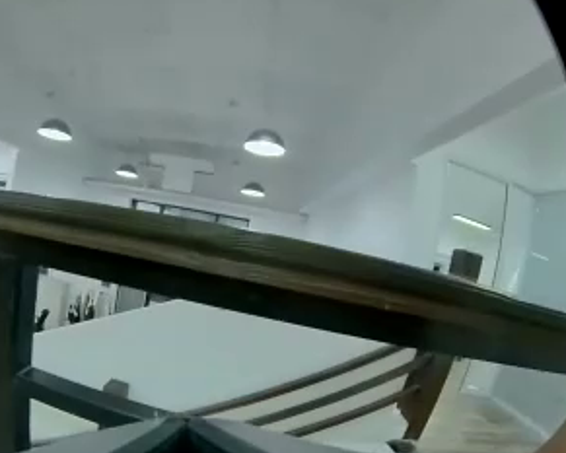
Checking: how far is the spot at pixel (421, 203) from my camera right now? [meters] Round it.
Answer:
around 2.9 m
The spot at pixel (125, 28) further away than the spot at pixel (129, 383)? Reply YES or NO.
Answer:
YES
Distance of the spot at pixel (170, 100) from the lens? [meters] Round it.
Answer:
around 4.7 m
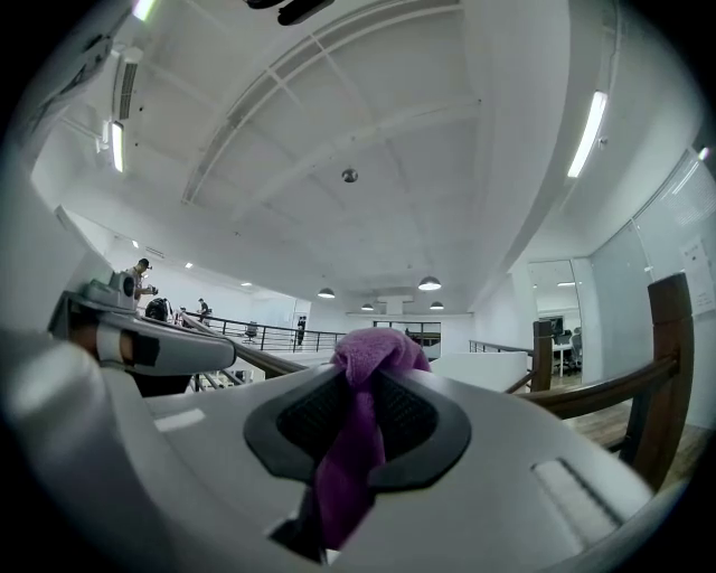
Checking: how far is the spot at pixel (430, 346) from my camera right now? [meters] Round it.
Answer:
around 6.7 m
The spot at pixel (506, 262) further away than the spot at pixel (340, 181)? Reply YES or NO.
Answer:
NO
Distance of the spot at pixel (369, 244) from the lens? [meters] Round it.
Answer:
around 4.5 m
